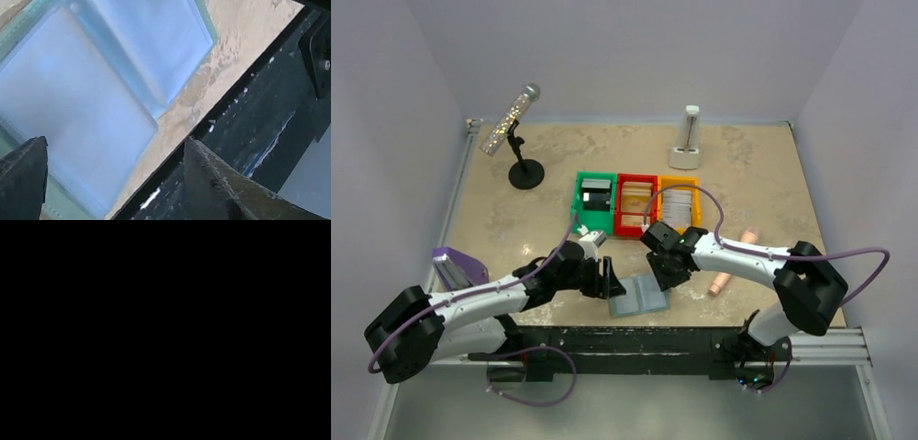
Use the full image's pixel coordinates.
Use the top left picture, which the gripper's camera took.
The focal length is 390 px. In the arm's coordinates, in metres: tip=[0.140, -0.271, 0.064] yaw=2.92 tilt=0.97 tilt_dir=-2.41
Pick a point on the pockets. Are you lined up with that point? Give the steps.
Pockets: pixel (144, 5)
Where the gripper would land, going straight down: (63, 130)
Offset right in the image ≈ 0.055 m
Offset up in the image ≈ 0.060 m
Image right, in the arm's axes = (cos(yaw), sin(yaw)) = (cos(2.92), sin(2.92)) = (-0.976, 0.220)
Image up, in the arm's axes = (-sin(yaw), cos(yaw)) = (-0.220, -0.976)
Move = offset right × image right + offset up × image up = 0.055 × (-0.976, 0.220) + 0.060 × (-0.220, -0.976) = (-0.067, -0.046) m
Goal = tip + move = (0.140, -0.271) + (-0.067, -0.046) = (0.073, -0.317) m
Distance to move = √((-0.067)² + (-0.046)²) = 0.081 m
Lined up (within 0.02 m)? 0.081 ≥ 0.02, so no
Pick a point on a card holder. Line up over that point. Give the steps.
Card holder: pixel (99, 55)
Where the gripper would land, going straight down: (63, 130)
Offset right in the image ≈ 0.025 m
Offset up in the image ≈ 0.033 m
Image right, in the arm's axes = (cos(yaw), sin(yaw)) = (cos(2.92), sin(2.92)) = (-0.976, 0.220)
Image up, in the arm's axes = (-sin(yaw), cos(yaw)) = (-0.220, -0.976)
Move = offset right × image right + offset up × image up = 0.025 × (-0.976, 0.220) + 0.033 × (-0.220, -0.976) = (-0.032, -0.027) m
Goal = tip + move = (0.140, -0.271) + (-0.032, -0.027) = (0.108, -0.298) m
Distance to move = √((-0.032)² + (-0.027)²) = 0.042 m
Lined up before the move (within 0.02 m)? 0.042 ≥ 0.02, so no
